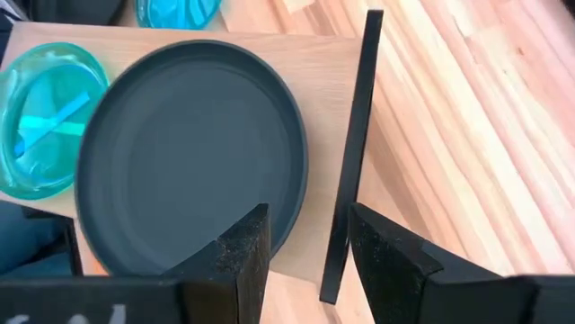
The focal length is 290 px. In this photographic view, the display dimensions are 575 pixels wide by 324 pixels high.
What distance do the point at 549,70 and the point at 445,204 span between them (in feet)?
0.653

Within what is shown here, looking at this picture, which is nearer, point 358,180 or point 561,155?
point 358,180

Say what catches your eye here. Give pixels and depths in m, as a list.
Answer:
- teal plate [45, 117]: 0.295 m

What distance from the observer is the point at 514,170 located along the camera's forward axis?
330 millimetres

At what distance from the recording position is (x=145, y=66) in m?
0.246

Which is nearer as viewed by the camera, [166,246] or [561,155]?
[166,246]

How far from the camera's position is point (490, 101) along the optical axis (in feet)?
1.139

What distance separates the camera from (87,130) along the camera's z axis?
0.246m

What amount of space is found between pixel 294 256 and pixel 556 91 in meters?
0.361

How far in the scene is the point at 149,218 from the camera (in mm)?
241

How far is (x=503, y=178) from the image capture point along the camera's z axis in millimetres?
331

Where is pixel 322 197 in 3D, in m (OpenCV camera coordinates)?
(0.029, 0.026, 0.224)

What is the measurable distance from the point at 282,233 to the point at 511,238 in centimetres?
28.5

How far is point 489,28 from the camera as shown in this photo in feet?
1.183

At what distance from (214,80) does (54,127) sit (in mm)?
184

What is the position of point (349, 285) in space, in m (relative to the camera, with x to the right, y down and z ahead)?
(0.077, 0.146, 0.349)

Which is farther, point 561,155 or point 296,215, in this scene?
point 561,155

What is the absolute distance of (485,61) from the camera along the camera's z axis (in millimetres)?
355
